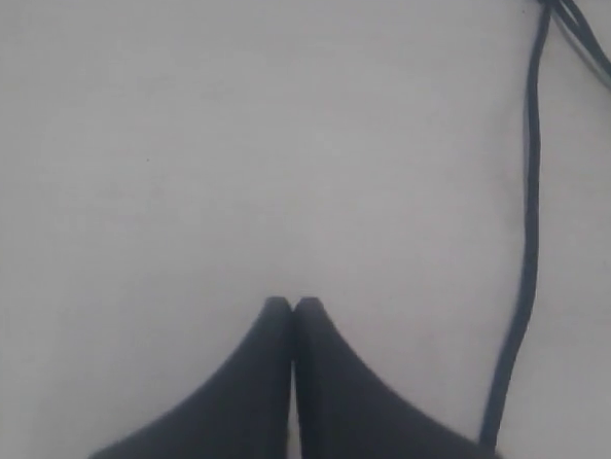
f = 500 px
### whether pixel (82, 222) is farther from the viewer than pixel (446, 168)
no

### Which of pixel (547, 137) or pixel (390, 241) is the shorter distance from the camera?
pixel (390, 241)

### How far is pixel (98, 118) from where the picture was taken (metres)?
0.297

### What's the distance from my viewpoint to pixel (504, 285) (metres)?
0.287

### Please tell me the depth of pixel (335, 272) as seen from the camera. Give it in metres.
0.272

### What is the direct line distance between pixel (446, 168) and pixel (335, 272) (metres)?
0.111

